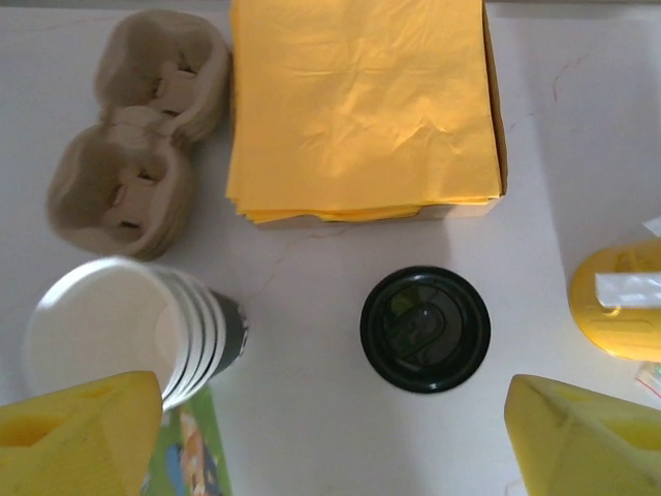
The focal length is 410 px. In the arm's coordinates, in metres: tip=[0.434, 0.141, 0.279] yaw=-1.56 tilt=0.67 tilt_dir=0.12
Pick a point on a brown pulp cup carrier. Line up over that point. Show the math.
Brown pulp cup carrier: pixel (122, 186)
Going straight down, the gripper lands at: (358, 347)
Offset right in the picture ≈ -0.210 m
Offset up in the picture ≈ 0.138 m
Picture right, in the arm's axes = (cos(yaw), sin(yaw)) = (cos(-1.56), sin(-1.56)) = (0.011, -1.000)
Picture up, in the arm's axes = (-sin(yaw), cos(yaw)) = (1.000, 0.011)
Move = offset right × picture right + offset up × picture up = -0.210 × (0.011, -1.000) + 0.138 × (1.000, 0.011) = (0.136, 0.212) m
Target = tip + move = (0.434, 0.141) + (0.136, 0.212) = (0.570, 0.353) m
Distance to move = √(0.136² + 0.212²) = 0.252 m
Already lined up (within 0.02 m)? 0.252 ≥ 0.02, so no
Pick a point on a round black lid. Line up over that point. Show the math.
Round black lid: pixel (426, 326)
Going straight down, the gripper lands at: (358, 347)
Offset right in the picture ≈ 0.051 m
Offset up in the picture ≈ 0.017 m
Picture right, in the arm's axes = (cos(yaw), sin(yaw)) = (cos(-1.56), sin(-1.56)) = (0.011, -1.000)
Picture up, in the arm's axes = (-sin(yaw), cos(yaw)) = (1.000, 0.011)
Move = offset right × picture right + offset up × picture up = 0.051 × (0.011, -1.000) + 0.017 × (1.000, 0.011) = (0.018, -0.051) m
Target = tip + move = (0.434, 0.141) + (0.018, -0.051) = (0.452, 0.090) m
Distance to move = √(0.018² + (-0.051)²) = 0.054 m
Already lined up (within 0.02 m)? 0.054 ≥ 0.02, so no
